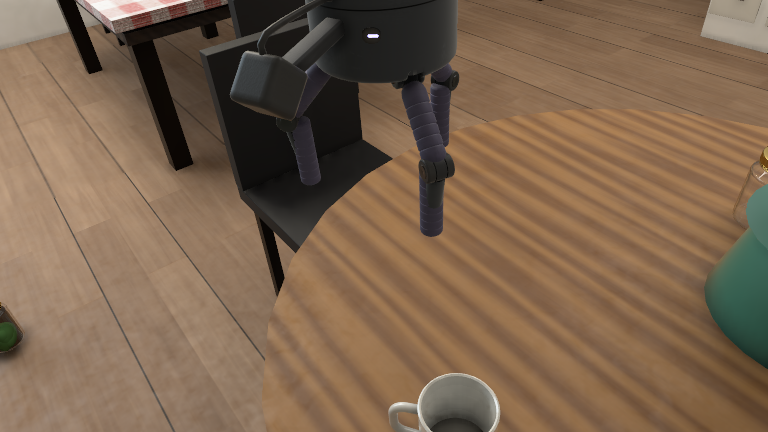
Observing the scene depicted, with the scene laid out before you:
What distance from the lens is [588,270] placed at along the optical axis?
88.1cm

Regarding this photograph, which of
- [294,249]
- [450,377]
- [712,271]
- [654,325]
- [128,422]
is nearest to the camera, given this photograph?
[450,377]

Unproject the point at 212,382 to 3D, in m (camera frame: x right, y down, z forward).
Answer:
(-0.525, 0.510, 1.689)

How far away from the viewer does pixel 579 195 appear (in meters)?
1.034

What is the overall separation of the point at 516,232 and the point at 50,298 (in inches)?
71.55

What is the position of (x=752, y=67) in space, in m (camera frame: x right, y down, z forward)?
(2.090, -0.842, 3.128)

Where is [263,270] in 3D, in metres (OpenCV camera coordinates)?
(-0.451, 0.204, 2.066)

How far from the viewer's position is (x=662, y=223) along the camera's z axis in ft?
3.143

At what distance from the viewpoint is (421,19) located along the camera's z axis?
0.273m

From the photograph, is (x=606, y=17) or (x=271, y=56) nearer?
(x=271, y=56)

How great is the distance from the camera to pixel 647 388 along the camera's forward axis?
2.328 ft

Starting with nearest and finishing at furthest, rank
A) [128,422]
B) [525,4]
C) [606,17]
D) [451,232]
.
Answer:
[451,232] < [128,422] < [606,17] < [525,4]

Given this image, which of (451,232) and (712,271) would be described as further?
(451,232)

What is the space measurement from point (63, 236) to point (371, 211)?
72.05 inches

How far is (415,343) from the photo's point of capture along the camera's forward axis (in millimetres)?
789

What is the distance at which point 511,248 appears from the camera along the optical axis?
0.932m

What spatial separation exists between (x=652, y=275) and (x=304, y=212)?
93.9 cm

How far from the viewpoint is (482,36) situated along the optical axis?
374.2 cm

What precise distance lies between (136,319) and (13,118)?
205.1 centimetres

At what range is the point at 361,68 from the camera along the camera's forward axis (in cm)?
28.5

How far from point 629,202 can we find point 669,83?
242.5 centimetres

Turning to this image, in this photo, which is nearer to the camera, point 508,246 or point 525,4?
point 508,246

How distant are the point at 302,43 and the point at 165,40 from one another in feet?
14.062
